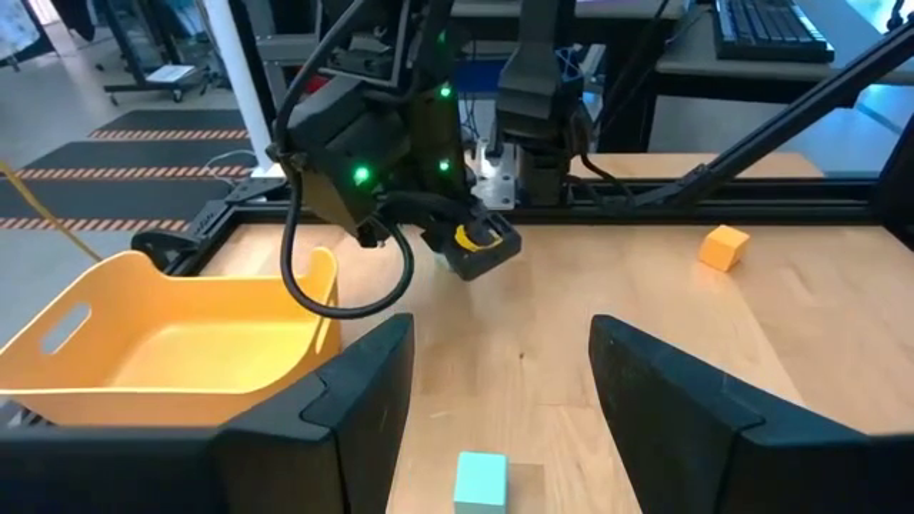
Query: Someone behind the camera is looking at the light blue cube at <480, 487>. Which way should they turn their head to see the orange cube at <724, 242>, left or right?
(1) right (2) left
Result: 1
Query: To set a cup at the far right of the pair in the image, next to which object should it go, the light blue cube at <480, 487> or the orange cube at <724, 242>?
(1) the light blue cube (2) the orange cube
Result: 2
